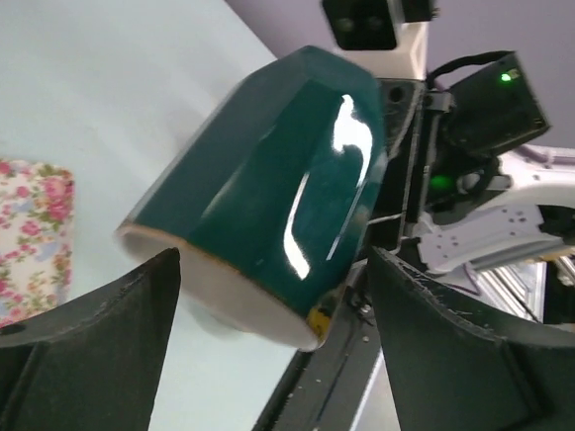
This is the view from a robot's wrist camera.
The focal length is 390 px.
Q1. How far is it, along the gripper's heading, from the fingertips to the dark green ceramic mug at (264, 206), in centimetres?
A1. 0.8 centimetres

